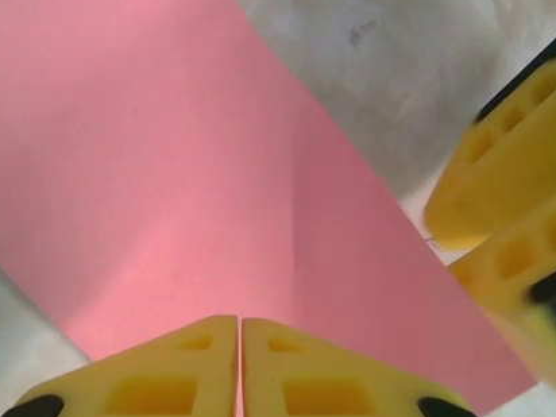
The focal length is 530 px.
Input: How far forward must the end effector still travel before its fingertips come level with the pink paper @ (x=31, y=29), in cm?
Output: 6.7 cm.
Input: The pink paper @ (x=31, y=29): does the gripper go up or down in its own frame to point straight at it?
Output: Up.
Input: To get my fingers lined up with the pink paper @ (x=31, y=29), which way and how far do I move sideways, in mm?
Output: Left 54 mm.
